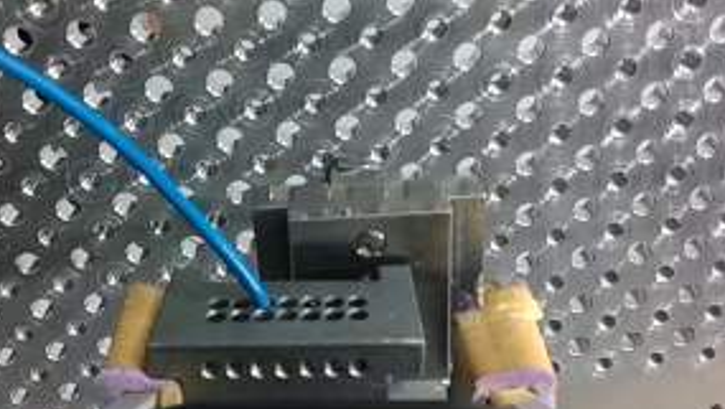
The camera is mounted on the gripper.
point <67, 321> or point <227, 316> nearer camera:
point <227, 316>
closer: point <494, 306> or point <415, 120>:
point <494, 306>
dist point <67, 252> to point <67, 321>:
0.030 meters
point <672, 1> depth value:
0.239 meters
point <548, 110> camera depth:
0.253 meters
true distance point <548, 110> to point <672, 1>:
0.048 meters
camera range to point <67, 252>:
0.268 meters
